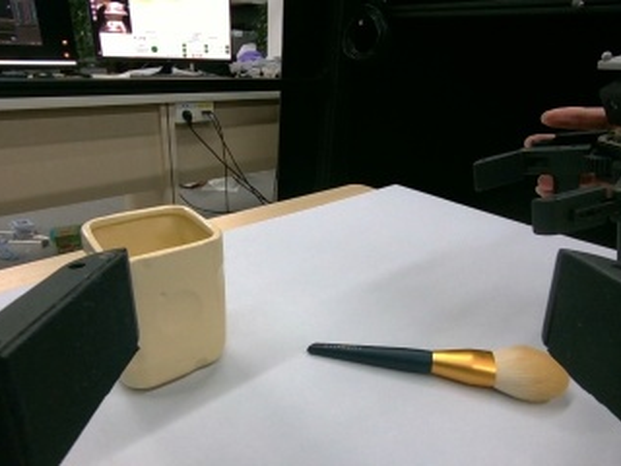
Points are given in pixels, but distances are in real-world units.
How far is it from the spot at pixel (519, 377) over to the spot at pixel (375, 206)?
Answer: approximately 41.6 cm
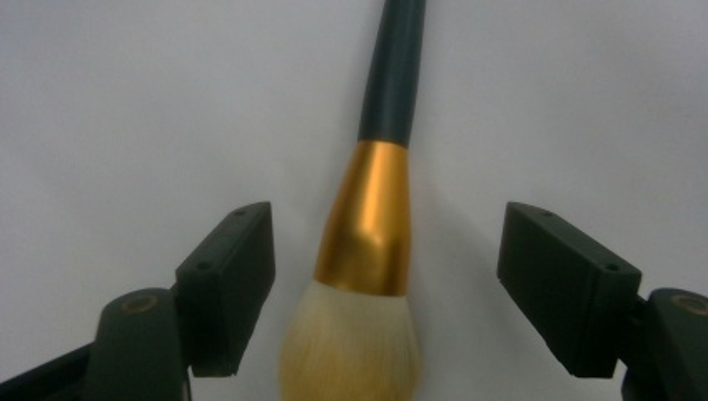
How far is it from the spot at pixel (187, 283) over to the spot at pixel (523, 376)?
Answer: approximately 12.4 cm
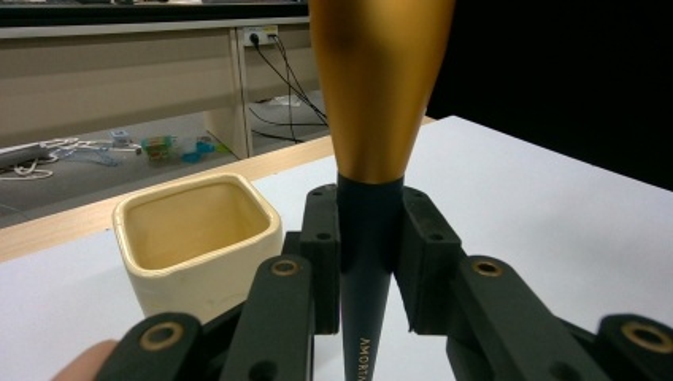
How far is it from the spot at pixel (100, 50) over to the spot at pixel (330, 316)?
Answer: approximately 154.9 cm
